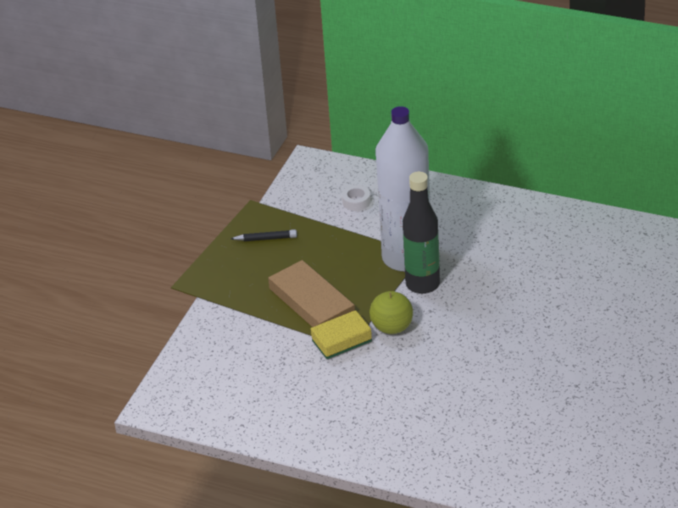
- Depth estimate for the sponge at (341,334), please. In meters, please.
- about 3.30 m
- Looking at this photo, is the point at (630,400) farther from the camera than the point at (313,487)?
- nope
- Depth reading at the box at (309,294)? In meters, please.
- about 3.38 m
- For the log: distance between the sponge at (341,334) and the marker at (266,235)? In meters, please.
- about 0.32 m
